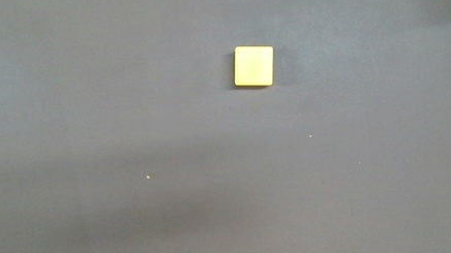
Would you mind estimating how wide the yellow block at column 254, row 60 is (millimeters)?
49 millimetres
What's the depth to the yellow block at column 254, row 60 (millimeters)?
522 millimetres
